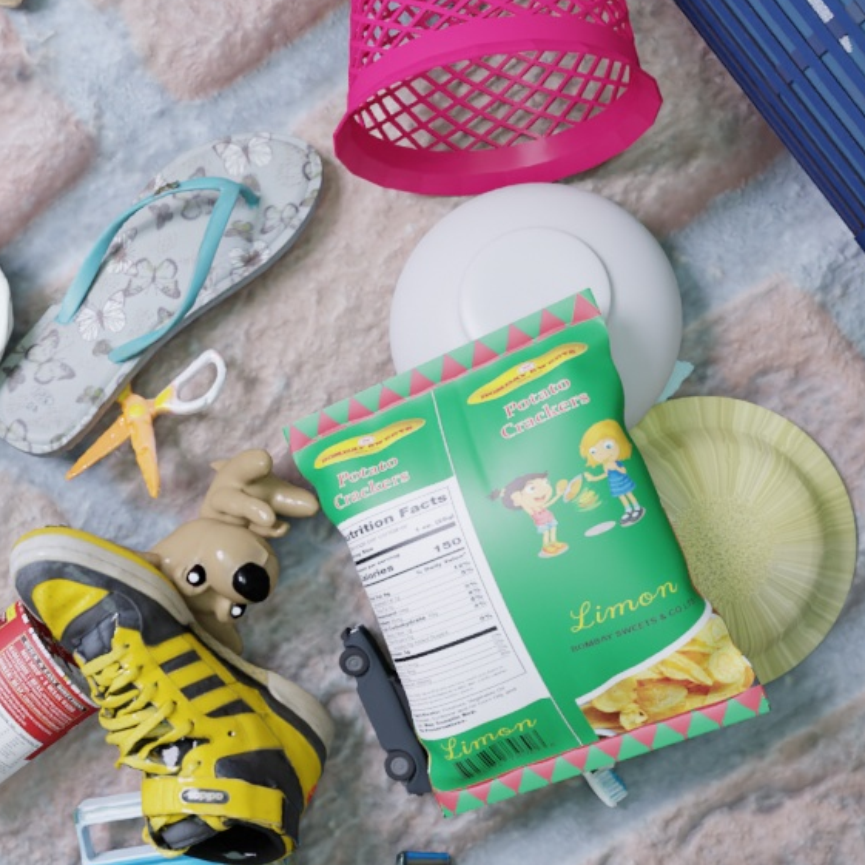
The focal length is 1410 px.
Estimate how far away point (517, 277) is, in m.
0.817
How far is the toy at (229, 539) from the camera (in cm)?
86.3
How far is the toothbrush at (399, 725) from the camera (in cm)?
87.9
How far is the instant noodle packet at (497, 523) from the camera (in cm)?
81.2
